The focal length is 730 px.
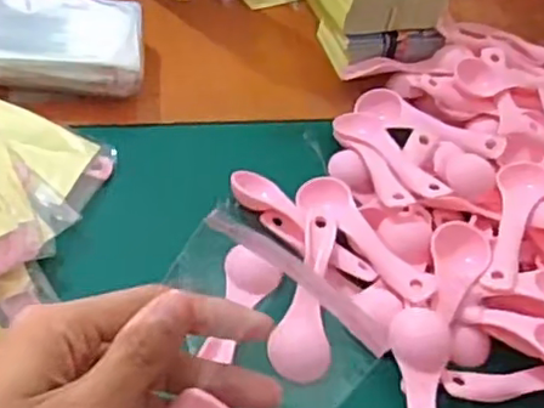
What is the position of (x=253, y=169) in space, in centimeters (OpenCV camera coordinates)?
(-1.4, -2.5, 52.7)

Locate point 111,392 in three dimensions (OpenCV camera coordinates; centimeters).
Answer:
(-4.9, 5.7, 22.2)

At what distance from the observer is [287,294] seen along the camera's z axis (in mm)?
461

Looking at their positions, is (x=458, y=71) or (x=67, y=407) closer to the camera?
(x=67, y=407)

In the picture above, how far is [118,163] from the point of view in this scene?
19.38 inches

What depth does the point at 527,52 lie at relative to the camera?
651 mm

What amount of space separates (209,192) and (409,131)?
15.4cm

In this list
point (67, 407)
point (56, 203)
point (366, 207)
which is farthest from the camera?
point (366, 207)

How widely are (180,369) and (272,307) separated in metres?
0.208

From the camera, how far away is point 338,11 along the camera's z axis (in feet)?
1.908

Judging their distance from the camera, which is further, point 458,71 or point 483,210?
point 458,71

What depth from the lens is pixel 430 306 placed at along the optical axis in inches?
18.04

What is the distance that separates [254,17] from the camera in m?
0.638

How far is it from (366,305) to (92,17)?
0.287m

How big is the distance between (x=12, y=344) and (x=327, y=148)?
352 millimetres

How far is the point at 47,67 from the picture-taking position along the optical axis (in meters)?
0.486

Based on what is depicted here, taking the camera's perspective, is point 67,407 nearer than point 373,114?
Yes

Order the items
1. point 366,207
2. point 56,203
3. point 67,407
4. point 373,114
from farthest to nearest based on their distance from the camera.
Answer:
point 373,114, point 366,207, point 56,203, point 67,407

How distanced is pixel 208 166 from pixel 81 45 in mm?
130

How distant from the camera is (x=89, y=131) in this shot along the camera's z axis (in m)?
0.502

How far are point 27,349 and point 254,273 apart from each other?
25.0 centimetres

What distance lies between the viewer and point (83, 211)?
0.454 meters

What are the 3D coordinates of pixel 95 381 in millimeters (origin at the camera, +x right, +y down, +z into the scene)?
(-53, 53, 221)
